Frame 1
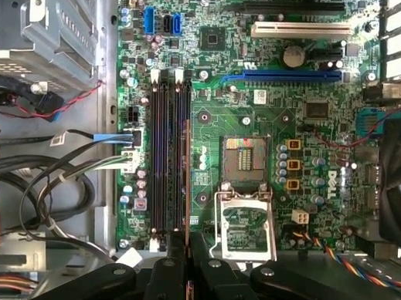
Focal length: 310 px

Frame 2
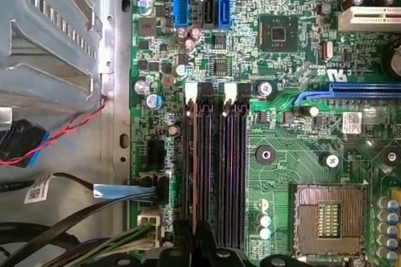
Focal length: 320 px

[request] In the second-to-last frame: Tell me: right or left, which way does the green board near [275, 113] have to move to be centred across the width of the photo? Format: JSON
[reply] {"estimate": "left"}
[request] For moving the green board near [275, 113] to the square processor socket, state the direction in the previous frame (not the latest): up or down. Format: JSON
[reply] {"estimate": "down"}
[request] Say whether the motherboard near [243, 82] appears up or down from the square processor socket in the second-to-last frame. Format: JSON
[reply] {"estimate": "up"}
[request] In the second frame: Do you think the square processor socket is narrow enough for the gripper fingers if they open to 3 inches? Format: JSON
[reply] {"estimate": true}
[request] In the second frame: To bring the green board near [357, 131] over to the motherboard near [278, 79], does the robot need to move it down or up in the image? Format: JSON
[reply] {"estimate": "up"}
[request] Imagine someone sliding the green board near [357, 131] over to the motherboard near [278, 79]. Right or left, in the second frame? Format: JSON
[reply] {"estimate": "left"}
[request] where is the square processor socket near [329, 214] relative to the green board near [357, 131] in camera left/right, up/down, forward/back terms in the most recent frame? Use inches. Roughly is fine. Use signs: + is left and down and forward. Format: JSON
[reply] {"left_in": 1, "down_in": 2, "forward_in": 0}
